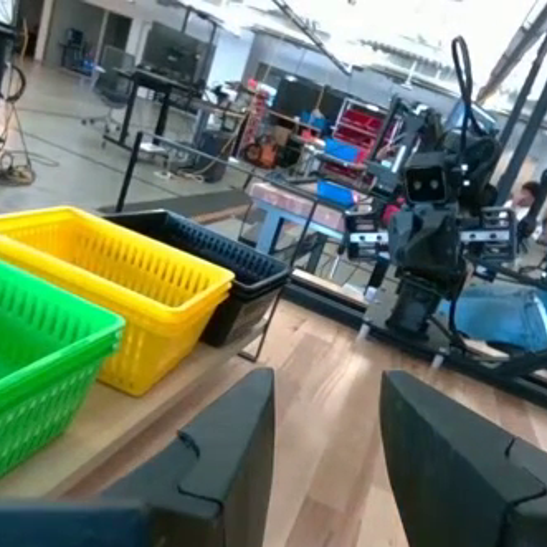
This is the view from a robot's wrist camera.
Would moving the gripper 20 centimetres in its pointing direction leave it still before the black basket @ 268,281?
Yes.
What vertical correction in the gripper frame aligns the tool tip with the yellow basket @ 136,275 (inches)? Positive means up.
-2.7
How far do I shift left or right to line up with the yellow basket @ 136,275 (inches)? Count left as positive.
5.2
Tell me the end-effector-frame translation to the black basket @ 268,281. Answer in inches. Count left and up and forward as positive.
(1.2, -3.6, 14.4)
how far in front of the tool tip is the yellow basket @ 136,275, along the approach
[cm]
30.9
